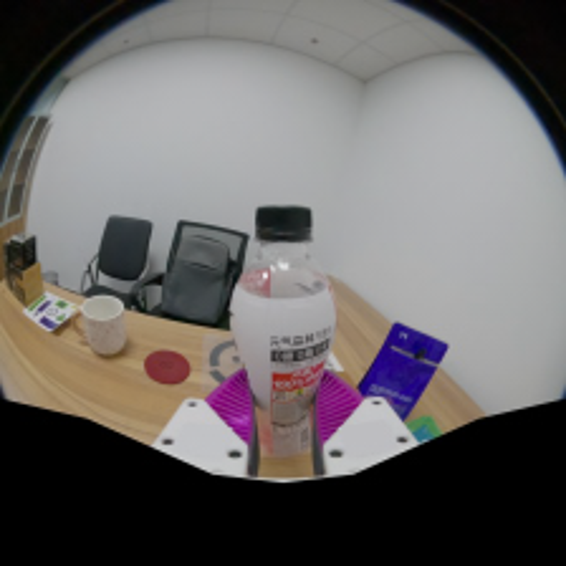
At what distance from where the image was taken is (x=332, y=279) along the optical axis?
55.45 inches

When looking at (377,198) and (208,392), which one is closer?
(208,392)

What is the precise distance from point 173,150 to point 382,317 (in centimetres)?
166.6

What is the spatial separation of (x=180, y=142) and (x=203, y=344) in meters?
1.451

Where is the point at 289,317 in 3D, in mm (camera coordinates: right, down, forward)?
(2, 14, 88)

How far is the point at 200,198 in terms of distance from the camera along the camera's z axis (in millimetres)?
1372

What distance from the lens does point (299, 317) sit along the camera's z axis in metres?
0.089

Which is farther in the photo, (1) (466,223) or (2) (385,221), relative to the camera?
(2) (385,221)

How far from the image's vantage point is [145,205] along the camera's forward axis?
4.203 feet

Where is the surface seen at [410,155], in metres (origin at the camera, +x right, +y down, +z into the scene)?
(0.686, -0.685, 0.893)

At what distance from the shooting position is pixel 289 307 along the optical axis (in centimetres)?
8.8

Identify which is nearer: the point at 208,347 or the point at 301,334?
the point at 301,334

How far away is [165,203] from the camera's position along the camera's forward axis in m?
1.319

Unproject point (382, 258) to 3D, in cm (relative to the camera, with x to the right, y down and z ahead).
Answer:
(52.4, -12.3, 108.1)

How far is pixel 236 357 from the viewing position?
43.4 cm

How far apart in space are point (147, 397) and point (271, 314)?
315 mm

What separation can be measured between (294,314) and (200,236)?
1062 mm

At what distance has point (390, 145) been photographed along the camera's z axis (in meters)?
1.042

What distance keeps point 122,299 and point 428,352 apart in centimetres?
137.2

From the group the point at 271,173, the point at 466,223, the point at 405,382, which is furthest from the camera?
the point at 271,173

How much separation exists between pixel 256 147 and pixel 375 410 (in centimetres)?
162.2

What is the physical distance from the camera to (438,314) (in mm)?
707

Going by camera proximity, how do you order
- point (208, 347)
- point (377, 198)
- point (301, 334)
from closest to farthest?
point (301, 334), point (208, 347), point (377, 198)
